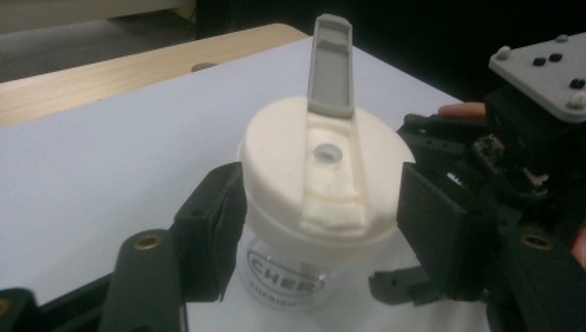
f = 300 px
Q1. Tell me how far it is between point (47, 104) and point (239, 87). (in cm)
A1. around 20.3 cm

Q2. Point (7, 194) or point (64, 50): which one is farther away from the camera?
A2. point (64, 50)

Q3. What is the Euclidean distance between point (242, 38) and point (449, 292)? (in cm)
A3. around 52.6 cm

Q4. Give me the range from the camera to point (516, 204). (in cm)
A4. around 14.9 cm

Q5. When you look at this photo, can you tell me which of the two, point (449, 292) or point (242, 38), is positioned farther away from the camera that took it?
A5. point (242, 38)

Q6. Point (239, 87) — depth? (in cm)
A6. around 36.5 cm

